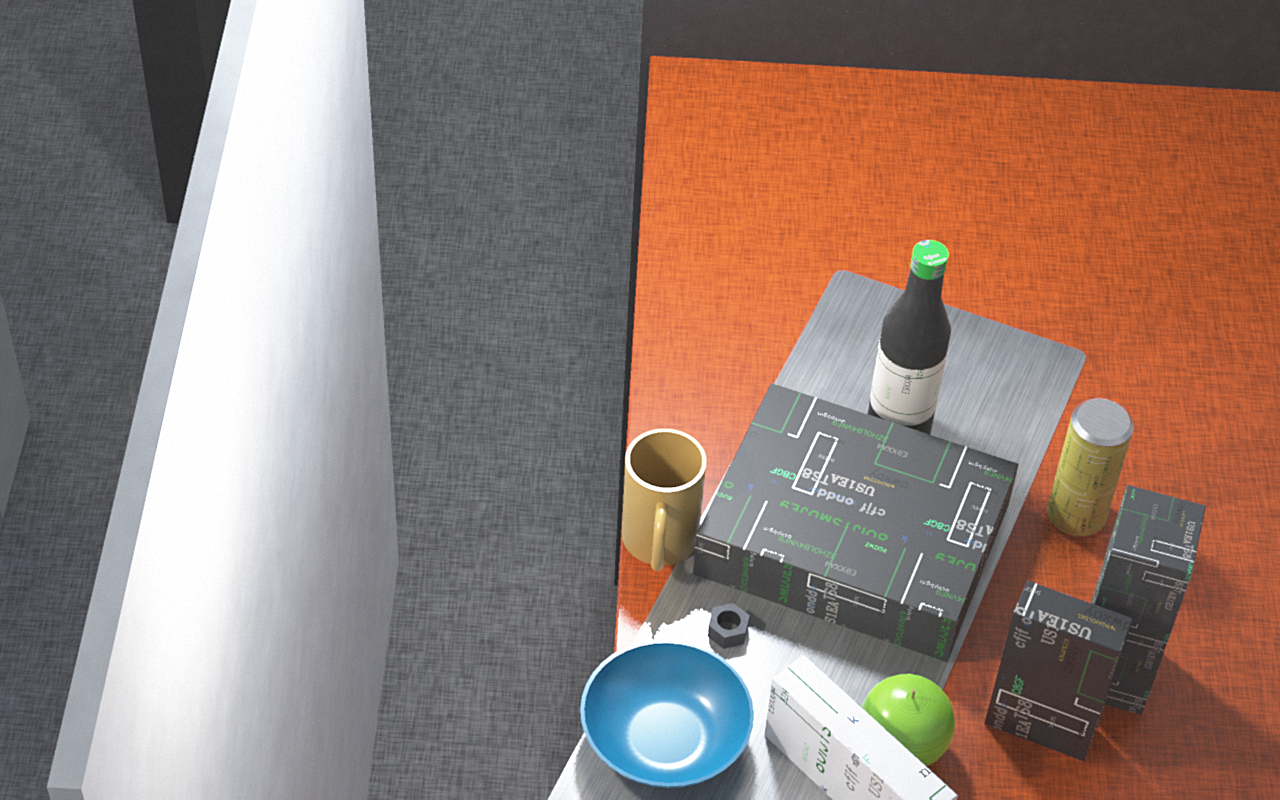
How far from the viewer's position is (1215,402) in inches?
88.83

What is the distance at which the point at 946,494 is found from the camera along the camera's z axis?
209.4 centimetres

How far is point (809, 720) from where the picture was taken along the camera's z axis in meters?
1.92

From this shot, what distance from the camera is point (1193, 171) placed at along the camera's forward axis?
2458mm

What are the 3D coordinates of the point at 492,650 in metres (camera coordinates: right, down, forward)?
(-0.193, 0.328, 3.176)

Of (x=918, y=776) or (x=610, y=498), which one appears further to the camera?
(x=610, y=498)

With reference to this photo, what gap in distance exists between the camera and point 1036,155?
2465 millimetres

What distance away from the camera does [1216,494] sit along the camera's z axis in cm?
218.4

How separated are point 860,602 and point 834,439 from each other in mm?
164

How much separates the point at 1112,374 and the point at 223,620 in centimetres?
88.7

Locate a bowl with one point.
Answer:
(667, 713)

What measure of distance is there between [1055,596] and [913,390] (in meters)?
0.29

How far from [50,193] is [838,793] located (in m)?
2.13

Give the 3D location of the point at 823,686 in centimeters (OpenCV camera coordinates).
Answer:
(14.6, 22.8, 193.1)

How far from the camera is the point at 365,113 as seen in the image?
2599 mm

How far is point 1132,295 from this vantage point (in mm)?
2342

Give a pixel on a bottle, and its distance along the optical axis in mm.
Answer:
(913, 345), 2093 mm

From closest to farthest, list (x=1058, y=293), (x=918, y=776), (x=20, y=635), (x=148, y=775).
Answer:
1. (x=148, y=775)
2. (x=918, y=776)
3. (x=1058, y=293)
4. (x=20, y=635)

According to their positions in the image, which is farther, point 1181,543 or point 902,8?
point 902,8
